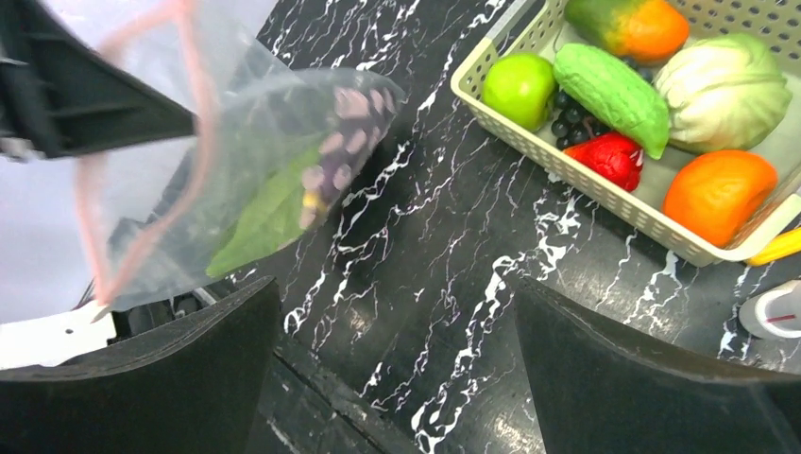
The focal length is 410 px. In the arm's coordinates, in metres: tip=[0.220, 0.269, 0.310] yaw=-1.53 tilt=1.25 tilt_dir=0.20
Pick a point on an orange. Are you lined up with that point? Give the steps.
Orange: pixel (722, 186)
Spot straight below the gripper: (523, 340)
Gap right in the image ≈ 0.167 m
Gap up in the image ≈ 0.097 m
Image right, in the arm's axes = (cos(yaw), sin(yaw)) = (cos(-1.53), sin(-1.53)) = (0.041, -0.999)
Image up, in the arm's axes = (-sin(yaw), cos(yaw)) = (0.999, 0.041)
Move = gap right · image right + gap up · image up = 0.167 · (0.041, -0.999) + 0.097 · (0.999, 0.041) = (0.104, -0.163) m
Goal = tip + move = (0.220, 0.269) + (0.104, -0.163) = (0.324, 0.106) m
Length of the move = √(0.104² + (-0.163)²) = 0.193 m
Lined up (within 0.02 m)? 0.193 ≥ 0.02, so no
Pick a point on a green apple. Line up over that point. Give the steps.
Green apple: pixel (519, 89)
Spot straight below the gripper: (523, 340)
Gap right in the image ≈ 0.033 m
Gap up in the image ≈ 0.226 m
Image right, in the arm's axes = (cos(yaw), sin(yaw)) = (cos(-1.53), sin(-1.53)) = (0.041, -0.999)
Image up, in the arm's axes = (-sin(yaw), cos(yaw)) = (0.999, 0.041)
Move = gap right · image right + gap up · image up = 0.033 · (0.041, -0.999) + 0.226 · (0.999, 0.041) = (0.227, -0.024) m
Goal = tip + move = (0.220, 0.269) + (0.227, -0.024) = (0.447, 0.245) m
Length of the move = √(0.227² + (-0.024)²) = 0.228 m
Lined up already (within 0.02 m)? 0.228 ≥ 0.02, so no
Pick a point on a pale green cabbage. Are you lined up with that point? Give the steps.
Pale green cabbage: pixel (722, 82)
Spot straight below the gripper: (523, 340)
Gap right in the image ≈ 0.181 m
Gap up in the image ≈ 0.174 m
Image right, in the arm's axes = (cos(yaw), sin(yaw)) = (cos(-1.53), sin(-1.53)) = (0.041, -0.999)
Image up, in the arm's axes = (-sin(yaw), cos(yaw)) = (0.999, 0.041)
Move = gap right · image right + gap up · image up = 0.181 · (0.041, -0.999) + 0.174 · (0.999, 0.041) = (0.181, -0.174) m
Goal = tip + move = (0.220, 0.269) + (0.181, -0.174) = (0.401, 0.095) m
Length of the move = √(0.181² + (-0.174)²) = 0.251 m
Lined up (within 0.02 m)? 0.251 ≥ 0.02, so no
